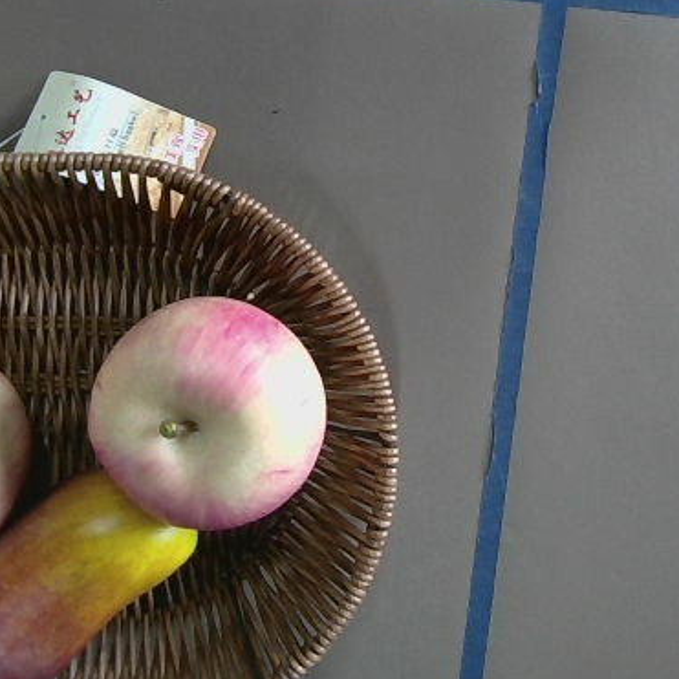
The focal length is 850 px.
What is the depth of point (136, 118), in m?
0.341
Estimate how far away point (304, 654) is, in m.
0.321
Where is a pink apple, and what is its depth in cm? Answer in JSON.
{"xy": [207, 403], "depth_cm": 27.6}
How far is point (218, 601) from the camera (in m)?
0.351
